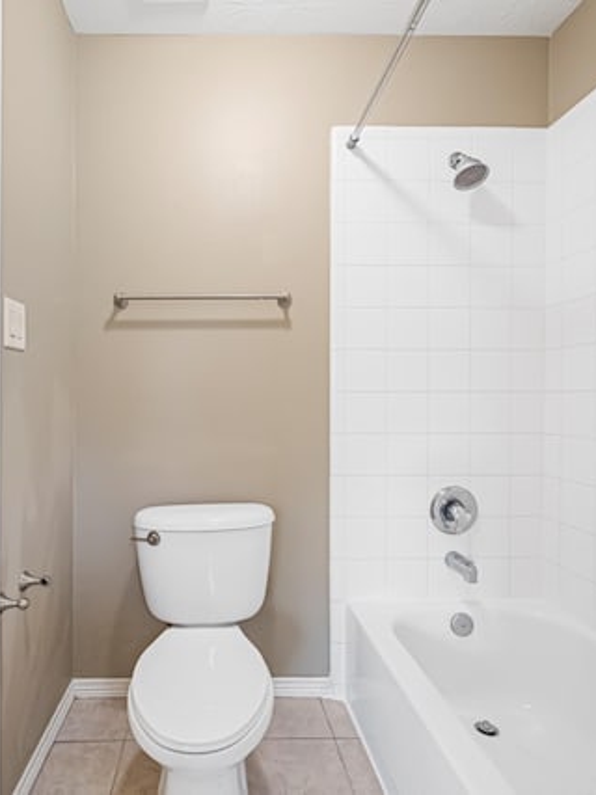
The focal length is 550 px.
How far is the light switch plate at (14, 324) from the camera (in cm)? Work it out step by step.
Endpoints: (14, 299), (14, 350)
Actual size ≈ 13.1 cm
Apparent size = 350 - 299 = 51 px
Distance from the camera = focal length × actual size / apparent size = 550 × 13.1 / 51 = 141.3 cm
